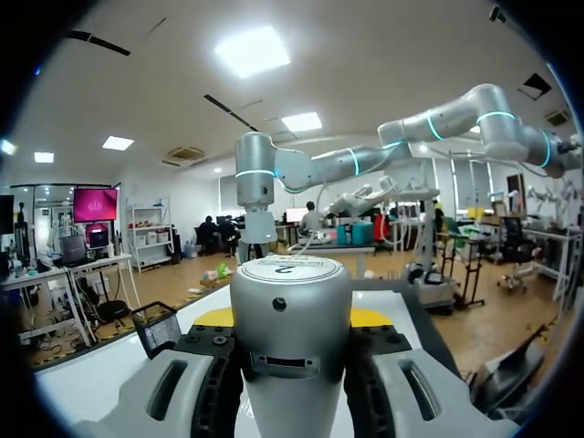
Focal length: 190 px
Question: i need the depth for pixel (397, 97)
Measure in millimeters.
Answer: I'd say 2038 millimeters.

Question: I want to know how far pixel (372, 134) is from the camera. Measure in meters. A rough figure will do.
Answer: About 3.41 meters.

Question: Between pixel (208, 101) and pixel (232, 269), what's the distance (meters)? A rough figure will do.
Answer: approx 3.03 meters

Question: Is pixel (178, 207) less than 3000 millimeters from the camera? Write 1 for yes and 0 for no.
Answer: 0

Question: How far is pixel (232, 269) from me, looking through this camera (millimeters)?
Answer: That's 3649 millimeters.

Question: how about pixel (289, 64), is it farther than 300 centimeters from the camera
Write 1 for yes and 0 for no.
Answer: 0

